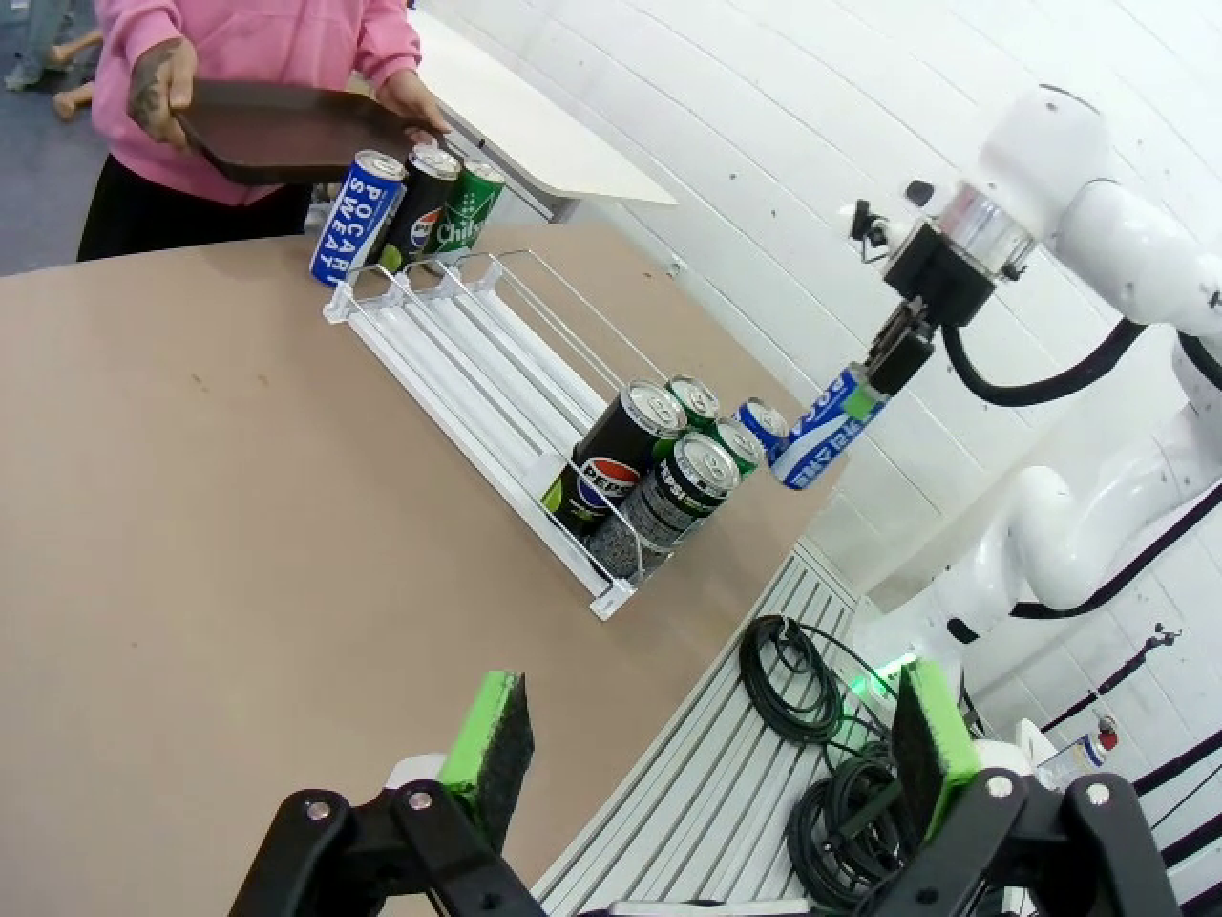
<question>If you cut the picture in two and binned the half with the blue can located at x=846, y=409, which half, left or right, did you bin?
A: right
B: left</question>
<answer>A</answer>
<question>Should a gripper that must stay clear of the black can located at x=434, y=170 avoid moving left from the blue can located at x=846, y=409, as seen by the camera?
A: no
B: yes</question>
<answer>B</answer>
